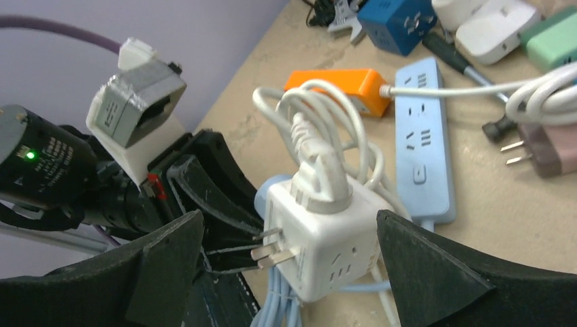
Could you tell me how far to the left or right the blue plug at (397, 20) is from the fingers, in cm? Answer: right 12.0 cm
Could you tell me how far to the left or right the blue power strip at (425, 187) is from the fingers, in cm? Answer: right 11.3 cm
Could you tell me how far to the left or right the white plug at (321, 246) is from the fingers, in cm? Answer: right 1.6 cm
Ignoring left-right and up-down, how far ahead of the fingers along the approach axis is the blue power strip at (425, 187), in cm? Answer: 7.6 cm
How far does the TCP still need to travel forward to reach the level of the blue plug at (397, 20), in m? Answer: 0.266 m
